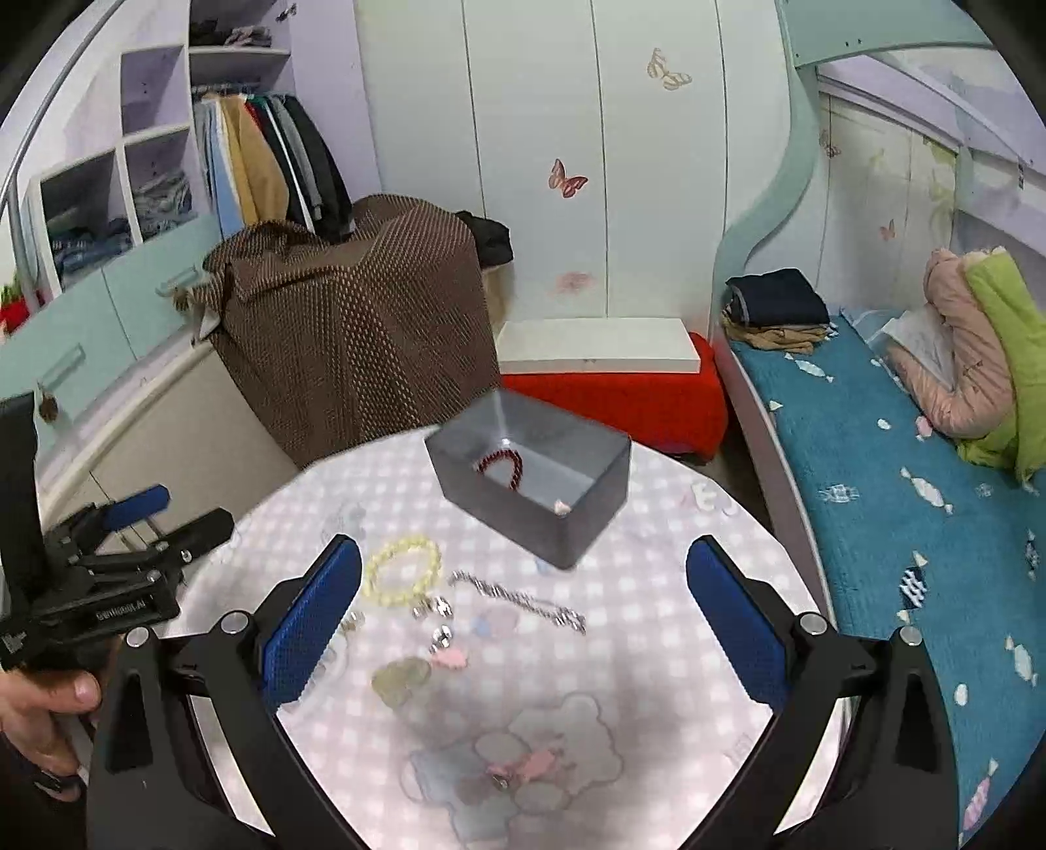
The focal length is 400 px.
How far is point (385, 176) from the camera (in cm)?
113.1
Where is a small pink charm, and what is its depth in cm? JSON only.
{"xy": [452, 656], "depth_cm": 23.9}
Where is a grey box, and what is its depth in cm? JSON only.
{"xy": [575, 461], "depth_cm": 35.9}
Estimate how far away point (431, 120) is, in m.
1.002
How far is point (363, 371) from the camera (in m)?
0.689
